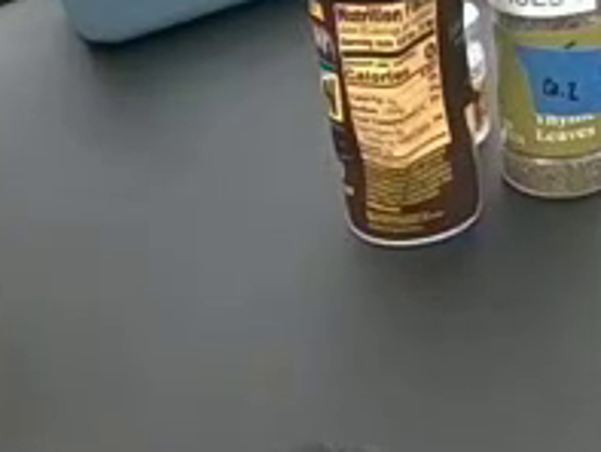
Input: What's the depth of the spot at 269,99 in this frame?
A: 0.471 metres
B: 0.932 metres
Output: A
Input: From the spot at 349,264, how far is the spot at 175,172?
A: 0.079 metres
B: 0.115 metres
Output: B
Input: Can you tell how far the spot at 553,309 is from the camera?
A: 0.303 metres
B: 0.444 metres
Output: A
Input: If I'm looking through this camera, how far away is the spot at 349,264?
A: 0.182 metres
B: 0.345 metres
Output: B
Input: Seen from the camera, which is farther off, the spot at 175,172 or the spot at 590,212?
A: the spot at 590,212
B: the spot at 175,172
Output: B
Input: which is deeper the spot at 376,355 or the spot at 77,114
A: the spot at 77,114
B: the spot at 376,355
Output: A
